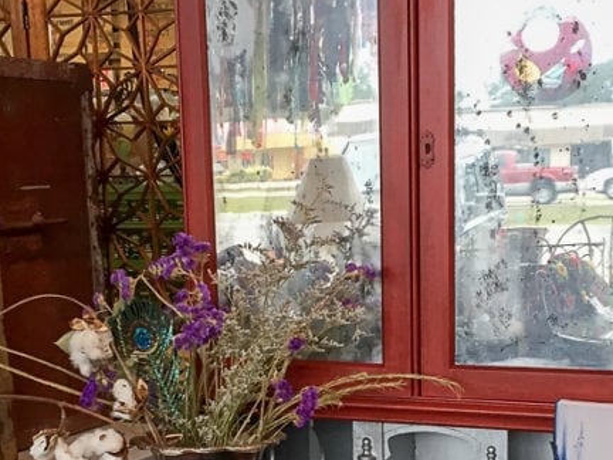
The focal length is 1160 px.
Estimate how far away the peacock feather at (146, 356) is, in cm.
175.7
